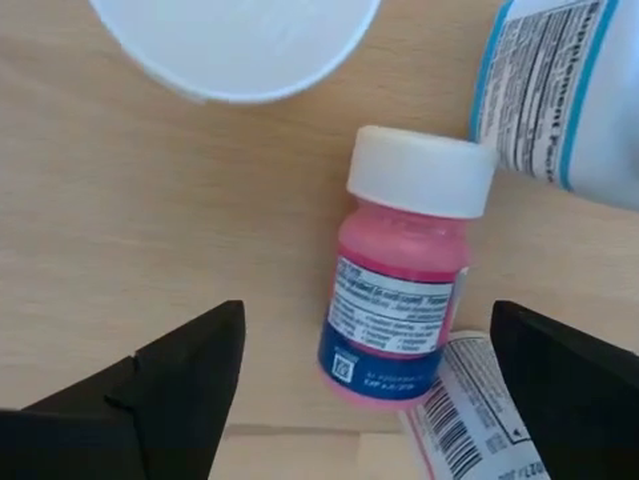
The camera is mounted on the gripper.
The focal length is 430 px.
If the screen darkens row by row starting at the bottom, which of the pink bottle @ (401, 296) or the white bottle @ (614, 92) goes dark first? the pink bottle
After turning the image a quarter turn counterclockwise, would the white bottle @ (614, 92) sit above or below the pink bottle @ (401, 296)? above
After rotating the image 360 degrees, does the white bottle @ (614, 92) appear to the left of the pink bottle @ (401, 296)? no
